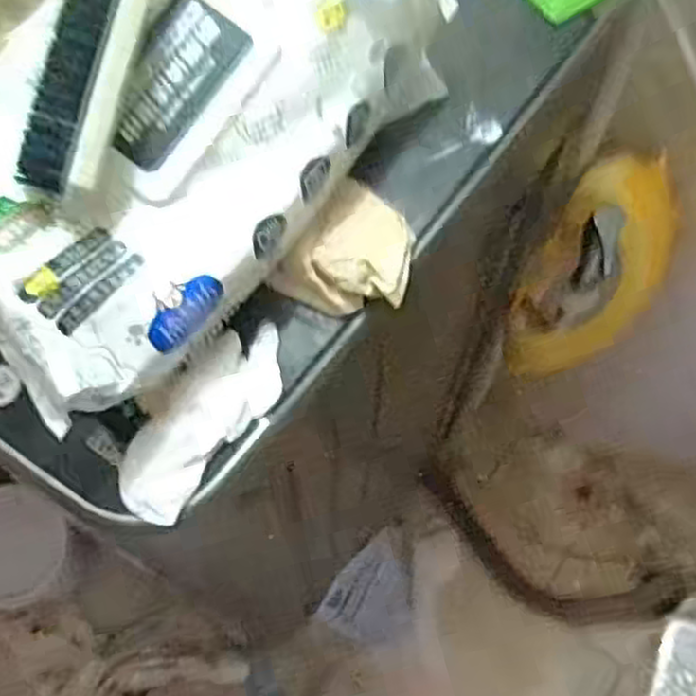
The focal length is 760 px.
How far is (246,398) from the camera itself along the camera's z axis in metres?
0.38

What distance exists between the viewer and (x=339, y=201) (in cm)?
40.1

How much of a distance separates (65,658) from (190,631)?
0.20m

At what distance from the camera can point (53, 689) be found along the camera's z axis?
3.466ft

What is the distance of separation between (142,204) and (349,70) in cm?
11.6

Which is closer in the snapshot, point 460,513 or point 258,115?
point 258,115

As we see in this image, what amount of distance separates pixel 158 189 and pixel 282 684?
0.89 meters

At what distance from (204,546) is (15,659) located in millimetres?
314

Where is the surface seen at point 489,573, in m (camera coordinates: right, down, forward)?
(0.214, 0.343, 1.153)

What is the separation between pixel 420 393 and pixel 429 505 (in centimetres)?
17.2

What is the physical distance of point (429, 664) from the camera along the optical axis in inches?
43.06

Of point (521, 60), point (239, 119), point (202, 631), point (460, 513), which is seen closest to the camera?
point (239, 119)

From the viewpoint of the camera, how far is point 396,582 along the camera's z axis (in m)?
1.09

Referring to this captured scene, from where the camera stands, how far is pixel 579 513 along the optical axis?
1200mm

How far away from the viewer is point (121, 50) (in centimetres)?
32.5

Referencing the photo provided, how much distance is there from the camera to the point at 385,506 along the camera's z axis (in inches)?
45.63

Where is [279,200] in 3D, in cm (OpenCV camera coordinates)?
(-3.2, -6.9, 35.8)

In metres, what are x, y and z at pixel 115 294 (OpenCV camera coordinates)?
(-0.102, -0.023, 0.328)

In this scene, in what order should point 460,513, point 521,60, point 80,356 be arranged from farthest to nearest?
point 460,513 > point 521,60 > point 80,356

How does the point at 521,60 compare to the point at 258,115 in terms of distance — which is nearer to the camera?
the point at 258,115

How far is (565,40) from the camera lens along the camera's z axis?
45.8 centimetres

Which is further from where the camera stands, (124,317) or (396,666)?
(396,666)

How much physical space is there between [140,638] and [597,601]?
68.6 centimetres
